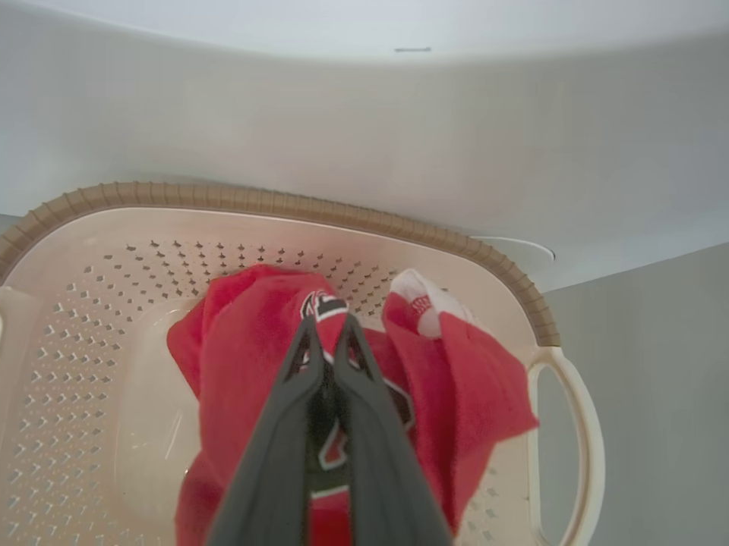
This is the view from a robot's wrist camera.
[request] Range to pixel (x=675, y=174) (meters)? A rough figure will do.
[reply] 0.21 meters.
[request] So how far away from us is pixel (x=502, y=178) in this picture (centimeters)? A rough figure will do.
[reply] 23 centimeters.
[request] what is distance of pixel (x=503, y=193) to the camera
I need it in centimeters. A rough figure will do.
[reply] 24 centimeters.
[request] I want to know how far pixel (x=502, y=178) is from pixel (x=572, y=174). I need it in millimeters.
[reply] 37 millimeters.
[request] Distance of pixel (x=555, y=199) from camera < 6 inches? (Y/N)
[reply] N.
